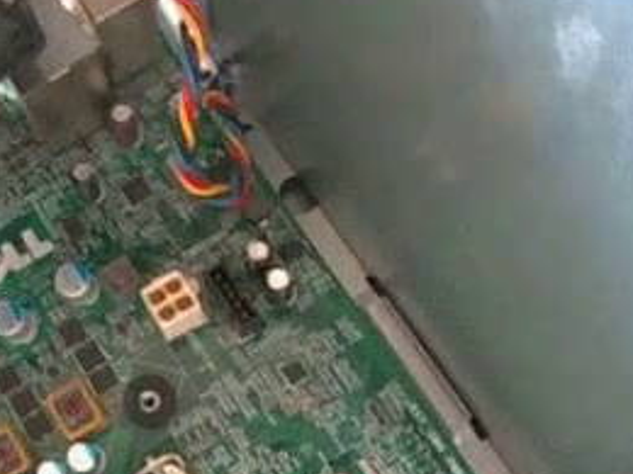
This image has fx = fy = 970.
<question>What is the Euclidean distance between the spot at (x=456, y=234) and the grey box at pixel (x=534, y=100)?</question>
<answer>50mm</answer>
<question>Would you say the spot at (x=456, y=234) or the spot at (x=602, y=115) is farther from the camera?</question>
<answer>The spot at (x=456, y=234)</answer>
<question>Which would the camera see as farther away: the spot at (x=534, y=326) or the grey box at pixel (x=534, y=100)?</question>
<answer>The spot at (x=534, y=326)</answer>
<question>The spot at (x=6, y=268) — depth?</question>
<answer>222mm</answer>
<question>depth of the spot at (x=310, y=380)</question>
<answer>217mm</answer>
